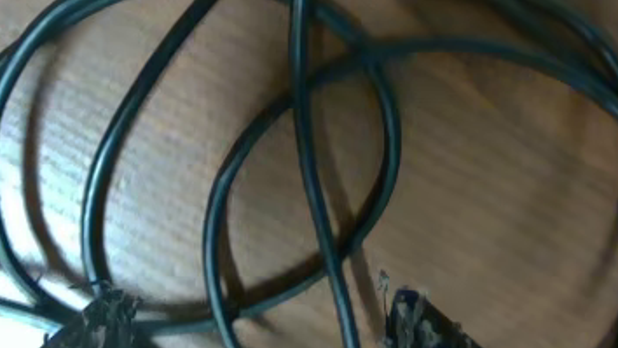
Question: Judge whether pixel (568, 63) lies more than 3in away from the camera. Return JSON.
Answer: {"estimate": true}

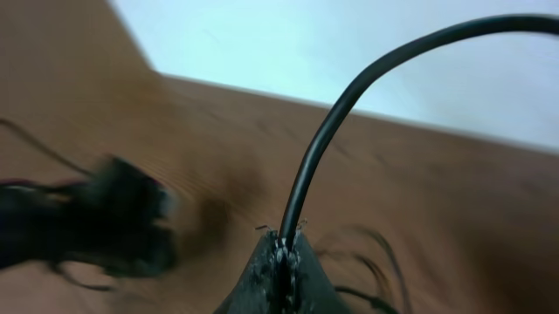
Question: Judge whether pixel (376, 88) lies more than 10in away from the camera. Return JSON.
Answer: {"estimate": true}

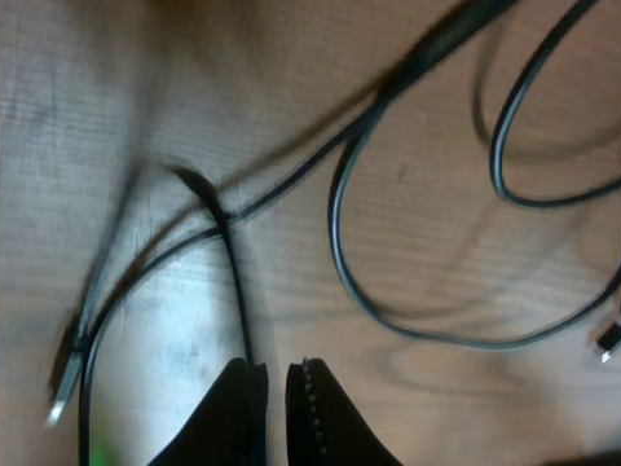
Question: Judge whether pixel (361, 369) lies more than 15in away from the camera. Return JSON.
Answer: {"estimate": false}

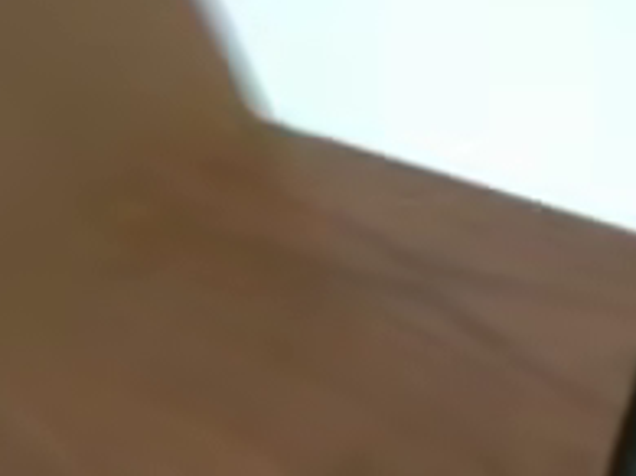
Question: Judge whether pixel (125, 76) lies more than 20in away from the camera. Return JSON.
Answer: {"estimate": true}

